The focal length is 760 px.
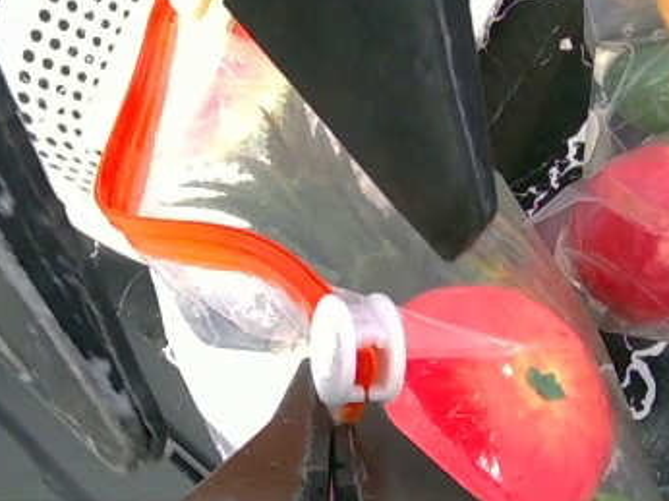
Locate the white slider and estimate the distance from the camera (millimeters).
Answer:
[356, 349], 113 millimeters

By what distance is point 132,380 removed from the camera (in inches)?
3.23

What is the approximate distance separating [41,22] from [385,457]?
38.2 cm

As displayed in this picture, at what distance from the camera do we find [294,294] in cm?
14.1

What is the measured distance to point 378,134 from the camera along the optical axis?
4.70 inches

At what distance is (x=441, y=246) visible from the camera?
0.120 meters

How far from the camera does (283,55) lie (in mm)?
129

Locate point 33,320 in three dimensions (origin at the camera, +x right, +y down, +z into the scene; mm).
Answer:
(-30, 7, 75)

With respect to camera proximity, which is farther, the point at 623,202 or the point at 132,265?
the point at 132,265

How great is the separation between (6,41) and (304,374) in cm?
33.6

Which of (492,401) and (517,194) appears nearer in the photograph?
(492,401)

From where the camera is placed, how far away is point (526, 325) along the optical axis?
0.665ft

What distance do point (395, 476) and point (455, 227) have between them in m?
0.043

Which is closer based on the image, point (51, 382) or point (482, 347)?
point (51, 382)

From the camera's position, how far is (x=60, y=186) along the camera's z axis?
37.9 centimetres

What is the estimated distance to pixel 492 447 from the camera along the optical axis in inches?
7.17

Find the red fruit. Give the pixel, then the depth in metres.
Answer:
(507,397), 0.186 metres

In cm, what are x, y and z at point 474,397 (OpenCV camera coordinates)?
(3.4, 3.6, 18.4)
